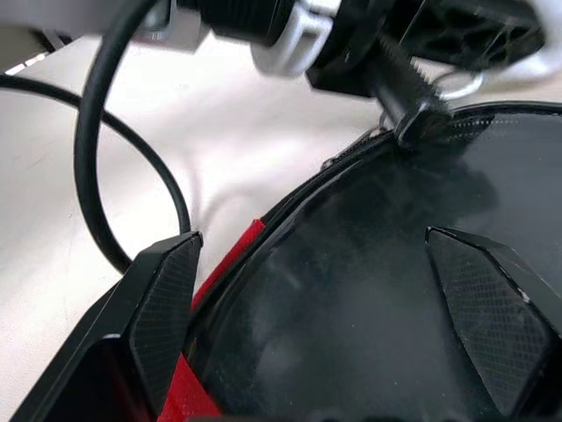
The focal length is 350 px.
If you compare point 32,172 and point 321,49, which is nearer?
point 321,49

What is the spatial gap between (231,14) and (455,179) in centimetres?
9.1

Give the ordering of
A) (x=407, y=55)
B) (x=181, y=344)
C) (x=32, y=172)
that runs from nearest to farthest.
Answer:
(x=181, y=344), (x=407, y=55), (x=32, y=172)

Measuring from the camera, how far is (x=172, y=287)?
78 millimetres

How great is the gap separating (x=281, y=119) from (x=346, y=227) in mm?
101

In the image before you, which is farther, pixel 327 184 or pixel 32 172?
pixel 32 172

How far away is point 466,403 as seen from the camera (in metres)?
0.083

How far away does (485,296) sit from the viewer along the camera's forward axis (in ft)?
0.244

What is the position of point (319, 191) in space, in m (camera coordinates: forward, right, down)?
(0.138, 0.017, -0.008)

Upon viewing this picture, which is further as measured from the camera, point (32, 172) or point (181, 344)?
point (32, 172)

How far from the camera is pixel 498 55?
12.3cm

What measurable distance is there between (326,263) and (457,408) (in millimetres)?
52

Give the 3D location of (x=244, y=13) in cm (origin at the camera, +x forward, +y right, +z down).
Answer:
(9.2, -0.9, -5.3)

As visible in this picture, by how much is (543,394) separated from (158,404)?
0.235 feet

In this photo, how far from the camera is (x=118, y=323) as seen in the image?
0.195ft

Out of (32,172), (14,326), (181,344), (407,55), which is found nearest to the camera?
(181,344)

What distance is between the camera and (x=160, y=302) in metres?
0.070

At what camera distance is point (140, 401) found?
6.5 cm

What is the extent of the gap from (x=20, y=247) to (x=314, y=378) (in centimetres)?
18.3

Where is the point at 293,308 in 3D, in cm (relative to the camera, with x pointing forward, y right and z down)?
(10.7, 0.5, 3.0)

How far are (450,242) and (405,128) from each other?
0.123 feet

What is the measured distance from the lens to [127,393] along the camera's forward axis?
0.207 feet

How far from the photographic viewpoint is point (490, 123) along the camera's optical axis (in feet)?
0.425
